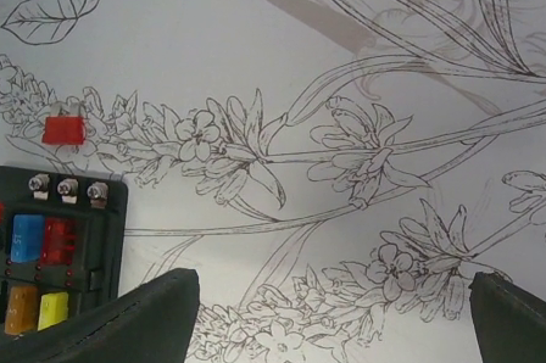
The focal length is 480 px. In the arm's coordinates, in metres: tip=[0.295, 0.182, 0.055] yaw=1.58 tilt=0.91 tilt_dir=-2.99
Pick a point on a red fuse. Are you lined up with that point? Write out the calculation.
Red fuse: at (60, 229)
Spot straight below the gripper: (350, 271)
Offset right in the image ≈ -0.117 m
Offset up in the image ≈ 0.017 m
Image right, in the arm's axes = (cos(yaw), sin(yaw)) = (cos(1.58), sin(1.58)) = (-0.009, 1.000)
Image up, in the arm's axes = (-sin(yaw), cos(yaw)) = (-1.000, -0.009)
Move = offset right × image right + offset up × image up = -0.117 × (-0.009, 1.000) + 0.017 × (-1.000, -0.009) = (-0.016, -0.117) m
Target = tip + move = (0.295, 0.182) + (-0.016, -0.117) = (0.279, 0.065) m
Length of the move = √((-0.016)² + (-0.117)²) = 0.118 m
Lined up (within 0.02 m)? 0.118 ≥ 0.02, so no
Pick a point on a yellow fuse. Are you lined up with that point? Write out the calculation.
Yellow fuse: at (54, 308)
Spot straight below the gripper: (350, 271)
Offset right in the image ≈ -0.116 m
Offset up in the image ≈ -0.015 m
Image right, in the arm's axes = (cos(yaw), sin(yaw)) = (cos(1.58), sin(1.58)) = (-0.009, 1.000)
Image up, in the arm's axes = (-sin(yaw), cos(yaw)) = (-1.000, -0.009)
Move = offset right × image right + offset up × image up = -0.116 × (-0.009, 1.000) + (-0.015) × (-1.000, -0.009) = (0.016, -0.116) m
Target = tip + move = (0.295, 0.182) + (0.016, -0.116) = (0.311, 0.066) m
Length of the move = √(0.016² + (-0.116)²) = 0.117 m
Lined up (within 0.02 m)? 0.117 ≥ 0.02, so no
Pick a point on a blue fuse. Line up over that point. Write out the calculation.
Blue fuse: at (27, 225)
Spot straight below the gripper: (350, 271)
Offset right in the image ≈ -0.128 m
Offset up in the image ≈ 0.019 m
Image right, in the arm's axes = (cos(yaw), sin(yaw)) = (cos(1.58), sin(1.58)) = (-0.009, 1.000)
Image up, in the arm's axes = (-sin(yaw), cos(yaw)) = (-1.000, -0.009)
Move = offset right × image right + offset up × image up = -0.128 × (-0.009, 1.000) + 0.019 × (-1.000, -0.009) = (-0.018, -0.128) m
Target = tip + move = (0.295, 0.182) + (-0.018, -0.128) = (0.277, 0.054) m
Length of the move = √((-0.018)² + (-0.128)²) = 0.129 m
Already lined up (within 0.02 m)? 0.129 ≥ 0.02, so no
